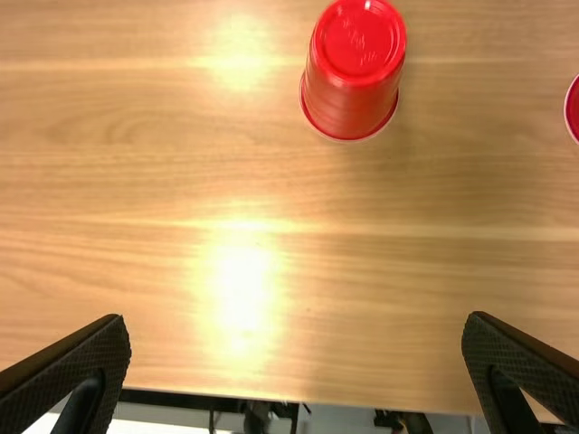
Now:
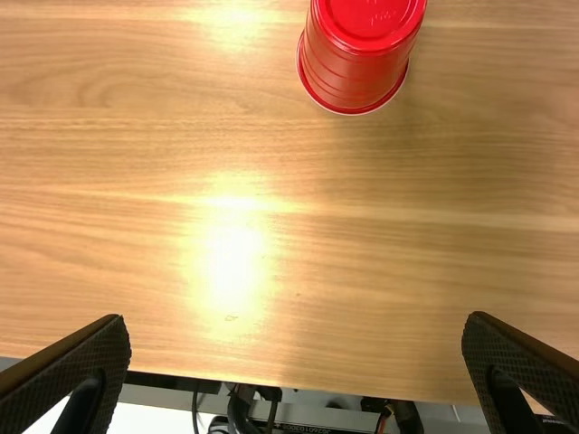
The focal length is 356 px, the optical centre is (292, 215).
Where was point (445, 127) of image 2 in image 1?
[436, 150]
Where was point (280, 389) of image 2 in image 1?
[294, 405]
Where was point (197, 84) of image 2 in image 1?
[212, 120]
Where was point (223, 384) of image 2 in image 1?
[239, 403]
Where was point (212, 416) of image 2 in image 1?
[229, 432]
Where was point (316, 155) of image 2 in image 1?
[320, 179]
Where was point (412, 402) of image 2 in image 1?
[424, 415]
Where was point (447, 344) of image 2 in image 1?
[453, 353]
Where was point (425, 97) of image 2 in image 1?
[416, 123]
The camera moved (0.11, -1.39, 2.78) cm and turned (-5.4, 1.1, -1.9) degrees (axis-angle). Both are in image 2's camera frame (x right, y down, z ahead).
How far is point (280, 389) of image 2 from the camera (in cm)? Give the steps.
Same point in image 1: (294, 405)
Lens distortion: small
Corrected for the turn = (294, 405) rotated by (5.4, -1.1, 1.9) degrees = (282, 364)
Shift in y = 364 - 389 = -25 px
Pixels from centre = 364 - 215 = 149 px
Depth = (focal length · move down - pixels from centre · move ahead) / shift = (356 · (-1.39) - 149 · 2.78) / (-25) = (-494.84 - 414.22) / (-25) = -909.06 / (-25) = 36.4 cm
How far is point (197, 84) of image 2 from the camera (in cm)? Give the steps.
Same point in image 1: (212, 120)
Lens distortion: small
Corrected for the turn = (212, 120) rotated by (5.4, -1.1, 1.9) degrees = (206, 80)
Shift in x = 206 - 197 = 9 px, too small to triangulate
Depth by eye ≈ 31.4 cm
